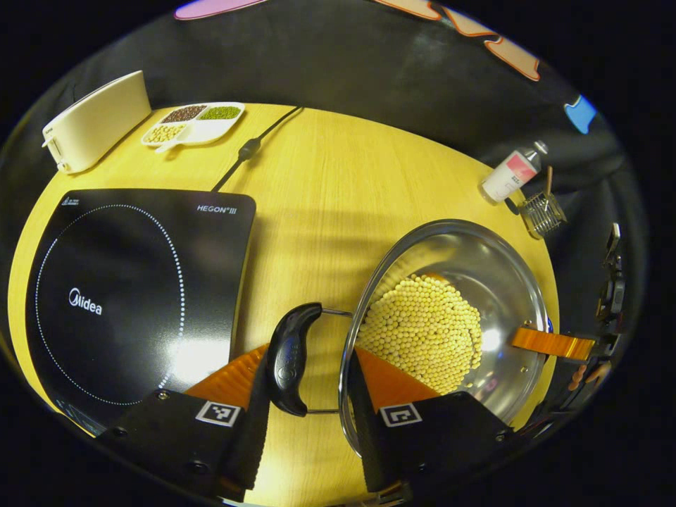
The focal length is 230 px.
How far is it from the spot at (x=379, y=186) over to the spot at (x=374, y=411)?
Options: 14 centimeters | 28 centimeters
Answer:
28 centimeters
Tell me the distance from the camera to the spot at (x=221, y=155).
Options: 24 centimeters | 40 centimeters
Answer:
24 centimeters
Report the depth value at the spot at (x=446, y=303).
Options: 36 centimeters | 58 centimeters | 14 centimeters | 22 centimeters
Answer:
22 centimeters
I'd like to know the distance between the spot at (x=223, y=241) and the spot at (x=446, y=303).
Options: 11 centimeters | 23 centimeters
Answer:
23 centimeters
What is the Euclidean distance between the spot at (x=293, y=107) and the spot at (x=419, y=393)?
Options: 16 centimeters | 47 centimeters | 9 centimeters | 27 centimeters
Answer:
47 centimeters
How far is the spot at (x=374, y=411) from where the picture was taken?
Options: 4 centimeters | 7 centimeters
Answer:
7 centimeters
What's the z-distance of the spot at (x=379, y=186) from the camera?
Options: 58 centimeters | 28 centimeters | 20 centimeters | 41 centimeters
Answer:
28 centimeters
